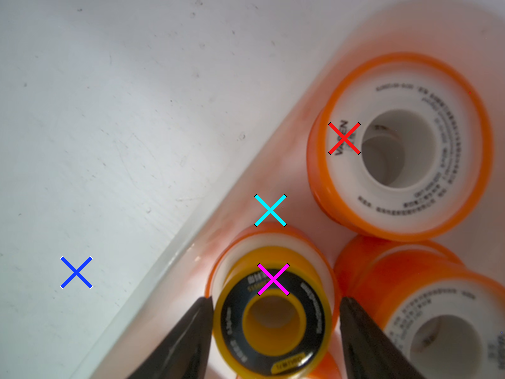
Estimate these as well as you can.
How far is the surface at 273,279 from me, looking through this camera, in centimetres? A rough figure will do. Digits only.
8
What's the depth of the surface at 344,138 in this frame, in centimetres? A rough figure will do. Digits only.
8
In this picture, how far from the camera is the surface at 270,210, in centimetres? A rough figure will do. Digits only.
13
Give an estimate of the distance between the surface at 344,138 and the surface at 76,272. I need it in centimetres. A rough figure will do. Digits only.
18
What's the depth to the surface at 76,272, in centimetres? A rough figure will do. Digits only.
15
